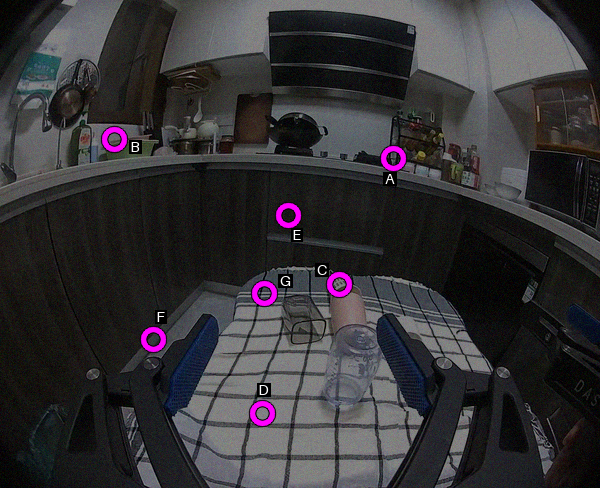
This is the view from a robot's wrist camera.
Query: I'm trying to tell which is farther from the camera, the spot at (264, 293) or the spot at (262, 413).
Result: the spot at (264, 293)
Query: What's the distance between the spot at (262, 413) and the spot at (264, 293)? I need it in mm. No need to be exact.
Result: 325 mm
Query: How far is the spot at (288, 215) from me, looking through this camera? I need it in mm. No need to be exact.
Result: 1108 mm
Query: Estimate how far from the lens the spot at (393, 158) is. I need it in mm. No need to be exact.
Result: 1328 mm
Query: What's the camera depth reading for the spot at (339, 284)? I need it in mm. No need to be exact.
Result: 520 mm
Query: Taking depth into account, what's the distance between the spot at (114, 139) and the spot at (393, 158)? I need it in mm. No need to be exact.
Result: 1741 mm
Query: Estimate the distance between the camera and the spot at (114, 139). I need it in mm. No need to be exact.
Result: 896 mm
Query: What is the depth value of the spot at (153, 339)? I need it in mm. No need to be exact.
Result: 840 mm
